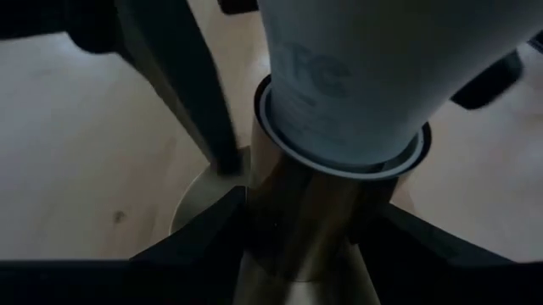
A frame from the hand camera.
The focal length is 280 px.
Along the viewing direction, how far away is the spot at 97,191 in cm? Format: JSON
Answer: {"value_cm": 13.0}
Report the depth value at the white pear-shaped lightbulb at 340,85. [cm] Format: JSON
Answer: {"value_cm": 4.8}
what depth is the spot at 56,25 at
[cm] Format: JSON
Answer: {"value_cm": 9.3}
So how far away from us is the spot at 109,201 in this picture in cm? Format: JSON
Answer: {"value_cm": 13.0}
